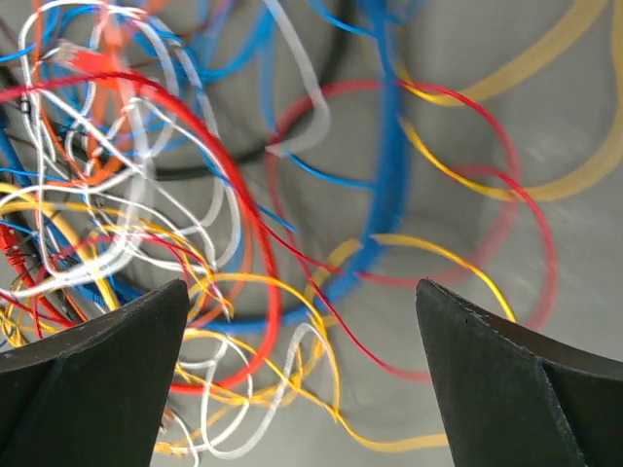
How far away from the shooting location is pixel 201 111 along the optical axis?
0.190 metres

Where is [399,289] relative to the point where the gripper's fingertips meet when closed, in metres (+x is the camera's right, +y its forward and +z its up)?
(0.048, 0.041, -0.006)

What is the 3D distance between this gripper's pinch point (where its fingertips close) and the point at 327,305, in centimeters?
6.1

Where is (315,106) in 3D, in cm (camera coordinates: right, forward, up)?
(0.2, 17.5, 6.0)

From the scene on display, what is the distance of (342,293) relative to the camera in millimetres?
201

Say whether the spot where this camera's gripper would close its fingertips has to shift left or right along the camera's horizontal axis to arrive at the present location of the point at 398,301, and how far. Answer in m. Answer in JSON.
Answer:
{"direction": "right", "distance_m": 0.048}

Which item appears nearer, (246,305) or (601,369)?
(601,369)

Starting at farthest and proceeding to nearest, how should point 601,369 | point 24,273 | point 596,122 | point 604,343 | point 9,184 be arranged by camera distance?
point 24,273 → point 9,184 → point 604,343 → point 596,122 → point 601,369

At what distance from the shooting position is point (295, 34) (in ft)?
0.551

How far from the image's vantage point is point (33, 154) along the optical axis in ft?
0.784

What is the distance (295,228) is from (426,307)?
8.4 cm

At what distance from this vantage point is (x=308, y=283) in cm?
20.5

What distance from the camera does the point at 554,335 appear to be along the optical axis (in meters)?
0.174

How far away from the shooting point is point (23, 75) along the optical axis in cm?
22.3

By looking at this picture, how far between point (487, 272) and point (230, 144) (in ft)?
0.455

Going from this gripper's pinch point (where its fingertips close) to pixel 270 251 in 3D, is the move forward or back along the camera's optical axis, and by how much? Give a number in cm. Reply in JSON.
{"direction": "forward", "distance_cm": 5.2}

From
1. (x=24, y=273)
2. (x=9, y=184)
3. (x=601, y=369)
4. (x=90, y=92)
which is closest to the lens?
(x=601, y=369)

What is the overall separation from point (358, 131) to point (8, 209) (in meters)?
0.240

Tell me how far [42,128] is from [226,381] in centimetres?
19.4

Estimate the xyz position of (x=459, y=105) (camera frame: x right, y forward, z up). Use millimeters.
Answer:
(61, 157, 54)

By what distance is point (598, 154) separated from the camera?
5.77 inches

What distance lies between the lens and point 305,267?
20.2 cm

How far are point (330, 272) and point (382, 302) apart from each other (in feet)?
0.099

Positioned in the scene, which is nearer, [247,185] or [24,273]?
[247,185]

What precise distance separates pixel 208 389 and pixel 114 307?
0.082 meters

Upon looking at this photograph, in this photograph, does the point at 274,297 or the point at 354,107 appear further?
the point at 274,297

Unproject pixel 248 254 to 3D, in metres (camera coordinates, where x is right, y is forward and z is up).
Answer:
(-0.034, 0.210, -0.010)
